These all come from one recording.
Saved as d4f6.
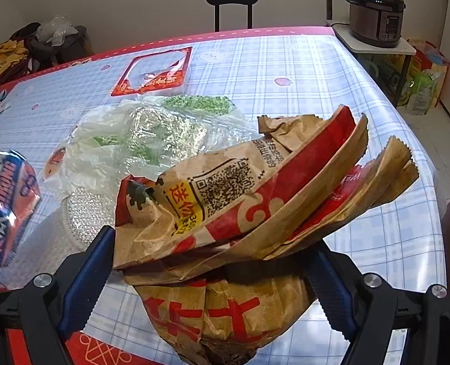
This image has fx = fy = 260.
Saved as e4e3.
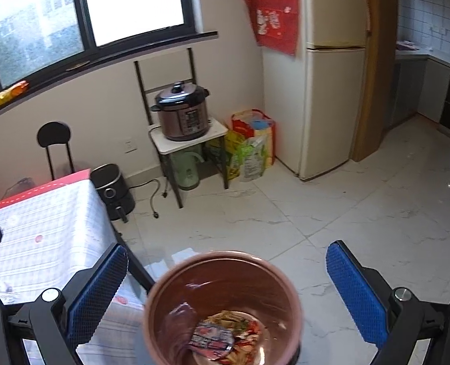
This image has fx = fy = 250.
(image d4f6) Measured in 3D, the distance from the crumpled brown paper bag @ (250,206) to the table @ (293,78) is 39 cm.
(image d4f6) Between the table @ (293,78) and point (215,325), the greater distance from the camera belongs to the table @ (293,78).
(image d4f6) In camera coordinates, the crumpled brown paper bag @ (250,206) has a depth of 8 cm.
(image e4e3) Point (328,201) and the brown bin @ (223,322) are 115 cm apart.
